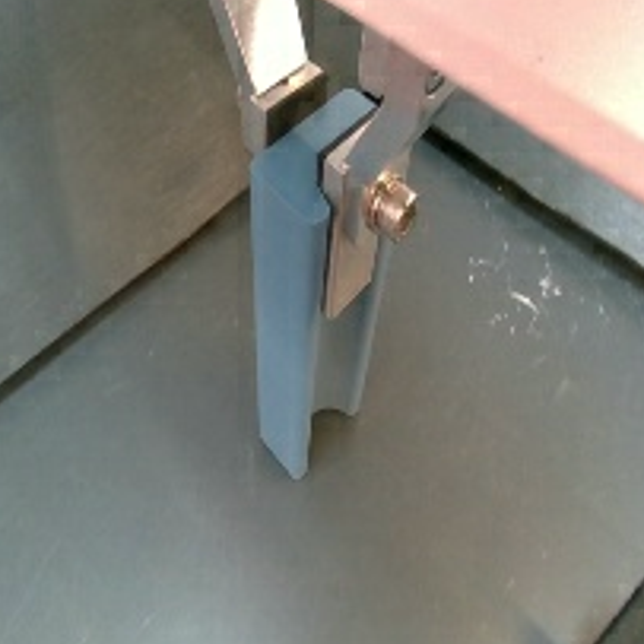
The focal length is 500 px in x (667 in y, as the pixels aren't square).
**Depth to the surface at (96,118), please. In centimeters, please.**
approximately 22.0 cm

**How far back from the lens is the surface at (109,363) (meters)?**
approximately 0.215 m

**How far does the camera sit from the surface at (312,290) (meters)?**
approximately 0.138 m

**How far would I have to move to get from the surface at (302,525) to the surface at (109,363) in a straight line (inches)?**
approximately 4.1 in

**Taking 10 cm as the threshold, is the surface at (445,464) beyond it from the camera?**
yes

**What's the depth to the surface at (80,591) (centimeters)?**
approximately 16.7 cm

